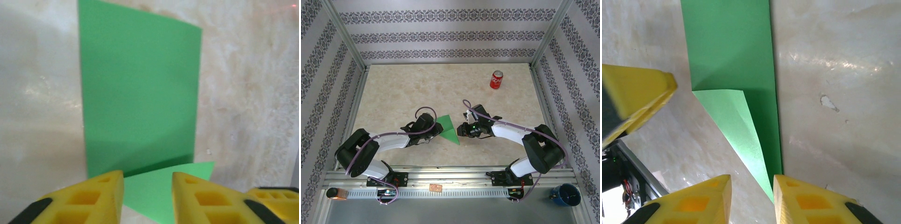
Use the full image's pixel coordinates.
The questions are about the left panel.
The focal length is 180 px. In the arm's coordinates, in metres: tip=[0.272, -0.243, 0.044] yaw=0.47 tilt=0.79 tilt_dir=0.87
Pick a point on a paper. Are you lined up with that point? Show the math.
Paper: at (140, 93)
Spot straight below the gripper: (114, 161)
Gap right in the image ≈ 0.020 m
Gap up in the image ≈ 0.041 m
Image right, in the arm's axes = (cos(yaw), sin(yaw)) = (cos(0.47), sin(0.47)) = (0.892, 0.453)
Image up, in the arm's axes = (-sin(yaw), cos(yaw)) = (-0.453, 0.892)
Move = gap right × image right + gap up × image up = 0.020 × (0.892, 0.453) + 0.041 × (-0.453, 0.892) = (-0.001, 0.046) m
Target = tip + move = (0.272, -0.243) + (-0.001, 0.046) = (0.271, -0.197) m
Length of the move = √((-0.001)² + 0.046²) = 0.046 m
Lined up (within 0.02 m)? 0.046 ≥ 0.02, so no
